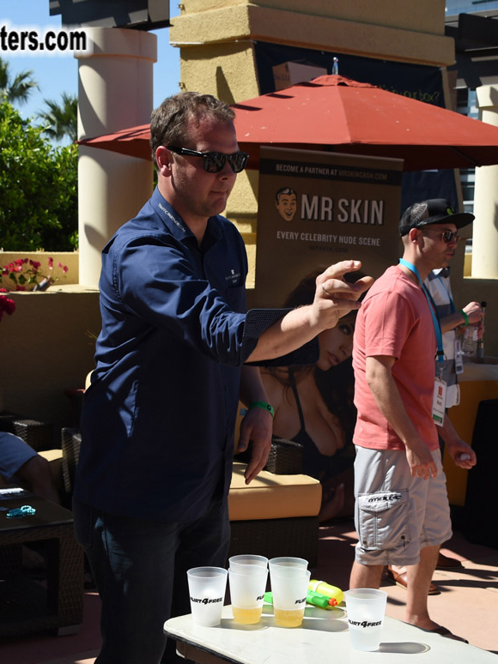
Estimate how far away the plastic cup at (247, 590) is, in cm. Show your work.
Opposite edges: (248, 556), (247, 624)
Actual size ≈ 16.3 cm
Size in the image = √((248 − 247)² + (624 − 556)²) = 68 px
Focal length ≈ 960 px
Depth = focal length × actual size / size in the image = 960 × 16.3 / 68 = 230.1 cm
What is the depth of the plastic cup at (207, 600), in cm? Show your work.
Opposite edges: (207, 566), (207, 626)
Actual size ≈ 14.2 cm
Size in the image = 626 − 566 = 60 px
Depth = focal length × actual size / size in the image = 960 × 14.2 / 60 = 227.2 cm
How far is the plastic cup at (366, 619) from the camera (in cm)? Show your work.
Opposite edges: (366, 588), (366, 651)
Actual size ≈ 14.4 cm
Size in the image = 651 − 588 = 63 px
Depth = focal length × actual size / size in the image = 960 × 14.4 / 63 = 219.4 cm
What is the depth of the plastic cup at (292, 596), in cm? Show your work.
Opposite edges: (287, 557), (294, 627)
Actual size ≈ 16.9 cm
Size in the image = √((294 − 287)² + (627 − 557)²) = 70 px
Depth = focal length × actual size / size in the image = 960 × 16.9 / 70 = 231.8 cm
